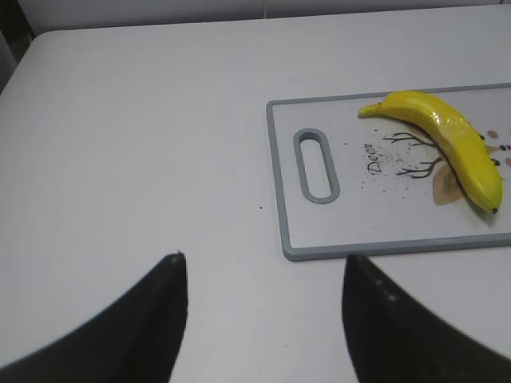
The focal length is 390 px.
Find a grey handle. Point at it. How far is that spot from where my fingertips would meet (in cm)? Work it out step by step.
Where the fingertips would meet: at (265, 285), depth ≈ 12.0 cm
Grey handle: at (307, 133), depth ≈ 46.4 cm
Ahead = object depth − fingertip depth = 46.4 − 12.0 = 34.4 cm
Right of the fingertips ≈ 5.7 cm
Down from the fingertips ≈ -8.7 cm
Straight-line distance = √(ahead² + right² + down²) = √(34.4² + 5.7² + (-8.7)²) = 35.9 cm
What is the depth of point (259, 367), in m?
0.310
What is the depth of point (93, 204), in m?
0.414
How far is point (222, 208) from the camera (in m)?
0.406
